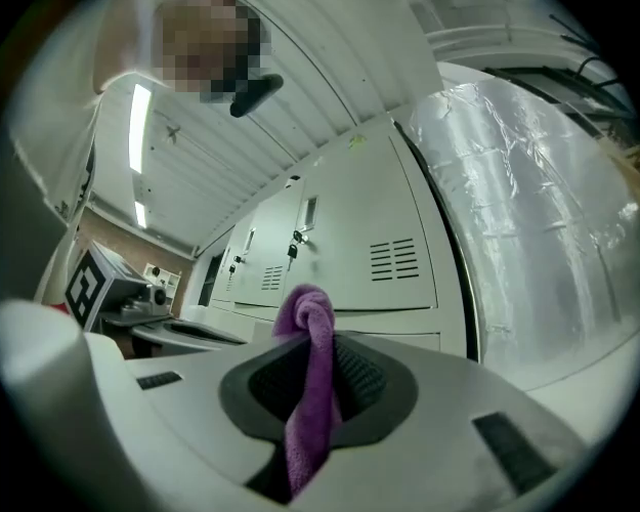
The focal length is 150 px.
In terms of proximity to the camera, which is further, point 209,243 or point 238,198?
point 209,243

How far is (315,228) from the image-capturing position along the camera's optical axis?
12.70 inches

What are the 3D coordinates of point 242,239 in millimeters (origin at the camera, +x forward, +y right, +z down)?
(638, -342, -74)

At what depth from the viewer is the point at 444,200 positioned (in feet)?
0.607

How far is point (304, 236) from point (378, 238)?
0.514ft

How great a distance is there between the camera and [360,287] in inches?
8.71

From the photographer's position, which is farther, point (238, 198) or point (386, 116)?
point (238, 198)

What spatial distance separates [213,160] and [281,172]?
850mm

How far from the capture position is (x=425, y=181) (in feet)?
0.724

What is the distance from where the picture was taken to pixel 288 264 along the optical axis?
1.191ft

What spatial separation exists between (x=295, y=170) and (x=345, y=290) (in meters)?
1.565

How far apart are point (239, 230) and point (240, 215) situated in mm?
1669

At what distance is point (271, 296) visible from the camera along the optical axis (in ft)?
1.156

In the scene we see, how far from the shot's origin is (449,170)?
7.50 inches

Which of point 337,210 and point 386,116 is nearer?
point 337,210

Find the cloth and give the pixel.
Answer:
[310, 388]

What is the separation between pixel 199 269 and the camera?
333.5 cm

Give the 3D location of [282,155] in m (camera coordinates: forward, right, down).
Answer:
(1.428, -0.397, -1.056)
